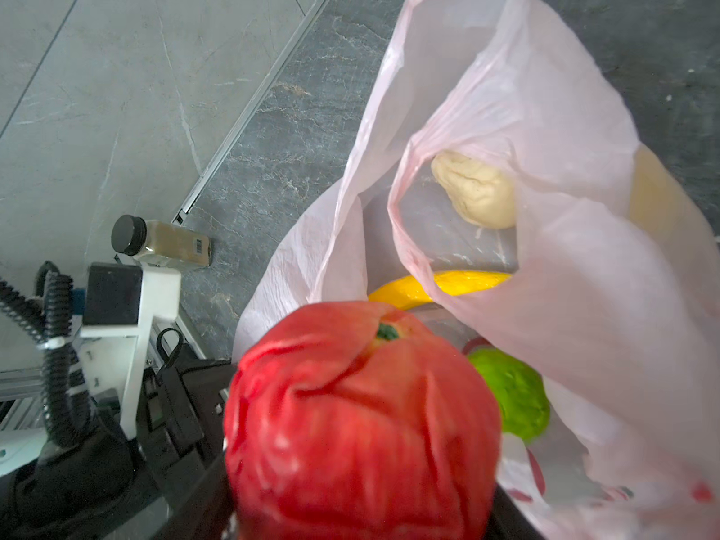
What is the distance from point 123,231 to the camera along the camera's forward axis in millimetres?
338

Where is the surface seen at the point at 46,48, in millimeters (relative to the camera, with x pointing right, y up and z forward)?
(-342, 227, 320)

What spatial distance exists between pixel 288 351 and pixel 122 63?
487 mm

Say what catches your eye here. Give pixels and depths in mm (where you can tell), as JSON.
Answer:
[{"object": "cream fruit", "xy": [476, 191], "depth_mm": 245}, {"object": "red fruit", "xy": [359, 421]}, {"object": "green bumpy fruit", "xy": [518, 397], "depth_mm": 213}, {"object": "yellow banana", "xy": [452, 282]}, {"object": "plastic bag", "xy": [569, 280]}]

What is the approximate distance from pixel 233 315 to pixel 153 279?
230mm

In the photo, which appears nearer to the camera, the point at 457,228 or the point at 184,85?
the point at 457,228

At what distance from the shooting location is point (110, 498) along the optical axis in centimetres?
16.6

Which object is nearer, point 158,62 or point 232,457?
point 232,457

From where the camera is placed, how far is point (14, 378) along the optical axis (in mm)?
494

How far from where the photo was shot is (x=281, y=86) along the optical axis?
425 millimetres

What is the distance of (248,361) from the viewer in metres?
0.07

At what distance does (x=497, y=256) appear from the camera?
28.6 centimetres

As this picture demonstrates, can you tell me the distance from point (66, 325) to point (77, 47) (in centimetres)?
36.2

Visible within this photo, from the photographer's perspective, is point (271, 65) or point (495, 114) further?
point (271, 65)

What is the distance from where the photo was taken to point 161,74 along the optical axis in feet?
1.33

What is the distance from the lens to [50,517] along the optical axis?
0.15 m

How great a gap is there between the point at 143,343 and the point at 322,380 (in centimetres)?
16.3

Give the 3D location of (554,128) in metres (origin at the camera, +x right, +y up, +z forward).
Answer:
(0.075, 0.051, 0.119)
